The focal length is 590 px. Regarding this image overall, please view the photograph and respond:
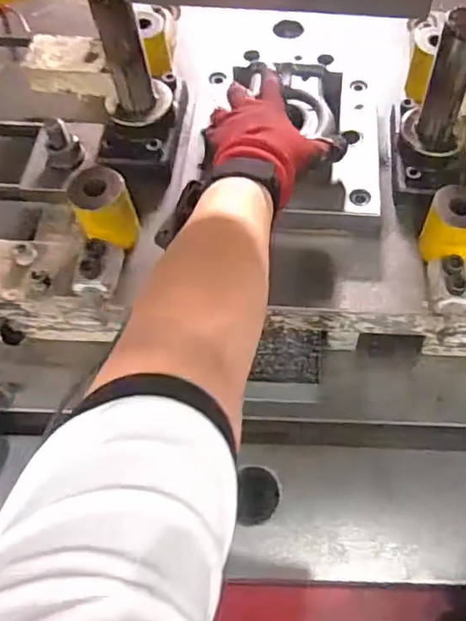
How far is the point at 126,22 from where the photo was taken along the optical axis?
1.758 ft

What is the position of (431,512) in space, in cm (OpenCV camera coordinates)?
(19.4, 19.5, 56.9)

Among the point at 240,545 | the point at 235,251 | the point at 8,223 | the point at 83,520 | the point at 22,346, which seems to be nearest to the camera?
the point at 83,520

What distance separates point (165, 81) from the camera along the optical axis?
64.8 cm

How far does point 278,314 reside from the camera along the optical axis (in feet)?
1.868

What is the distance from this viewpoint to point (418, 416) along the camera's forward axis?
0.586 metres

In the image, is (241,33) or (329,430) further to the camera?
(241,33)

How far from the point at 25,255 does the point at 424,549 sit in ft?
1.568

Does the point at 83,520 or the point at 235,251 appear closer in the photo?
the point at 83,520

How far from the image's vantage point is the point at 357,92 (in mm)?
636

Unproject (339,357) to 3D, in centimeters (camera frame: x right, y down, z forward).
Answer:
(11.1, 4.8, 60.4)

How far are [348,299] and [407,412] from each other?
0.135 m

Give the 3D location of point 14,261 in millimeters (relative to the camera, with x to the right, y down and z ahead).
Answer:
(-210, -50, 611)

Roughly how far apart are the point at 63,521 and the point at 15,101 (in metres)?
0.879

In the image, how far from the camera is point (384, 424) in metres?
0.584

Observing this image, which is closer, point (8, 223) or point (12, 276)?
point (12, 276)

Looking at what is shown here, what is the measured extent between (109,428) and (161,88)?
464mm

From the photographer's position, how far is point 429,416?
0.585m

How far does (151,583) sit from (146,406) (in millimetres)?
74

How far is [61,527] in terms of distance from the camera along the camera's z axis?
231 millimetres

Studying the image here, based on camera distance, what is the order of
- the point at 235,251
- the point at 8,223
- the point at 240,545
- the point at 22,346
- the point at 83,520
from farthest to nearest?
the point at 8,223 > the point at 22,346 > the point at 240,545 > the point at 235,251 > the point at 83,520

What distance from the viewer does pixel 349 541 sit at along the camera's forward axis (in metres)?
0.564

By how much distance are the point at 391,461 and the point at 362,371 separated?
0.300 feet
